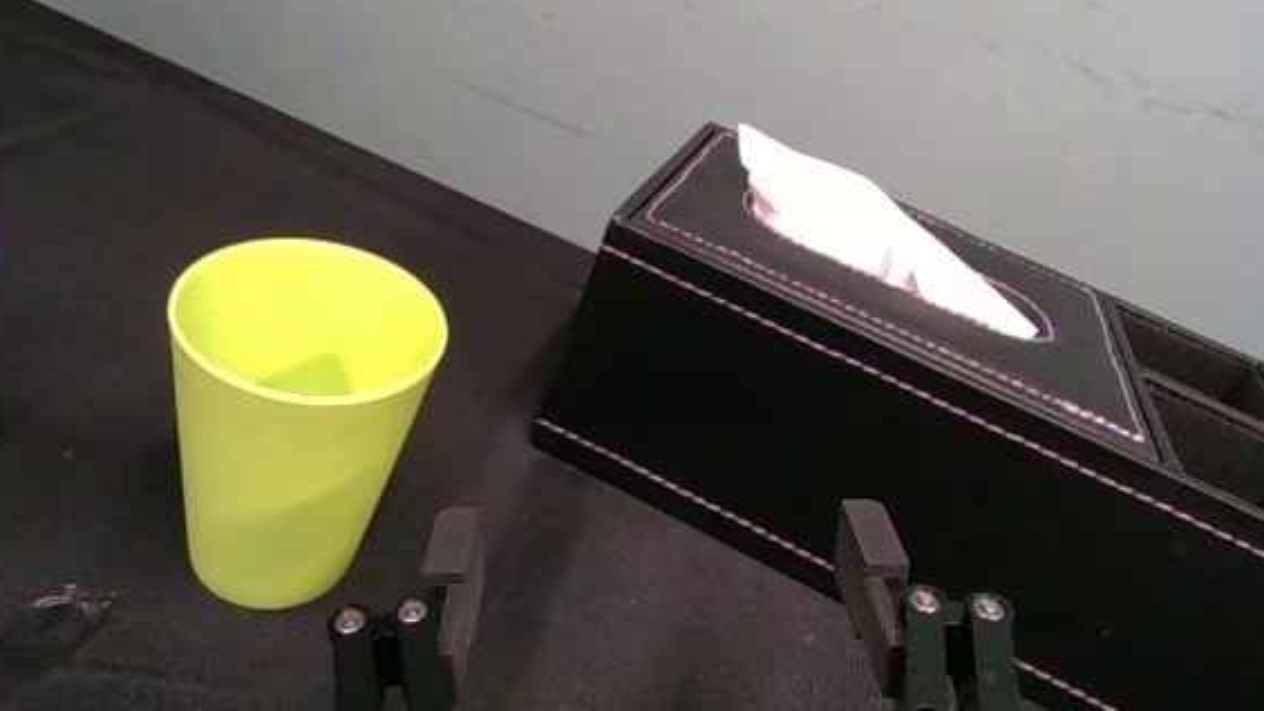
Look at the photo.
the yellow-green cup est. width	5.4 cm
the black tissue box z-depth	24.3 cm
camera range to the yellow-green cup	24.2 cm
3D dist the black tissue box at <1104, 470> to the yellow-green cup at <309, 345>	22.2 cm
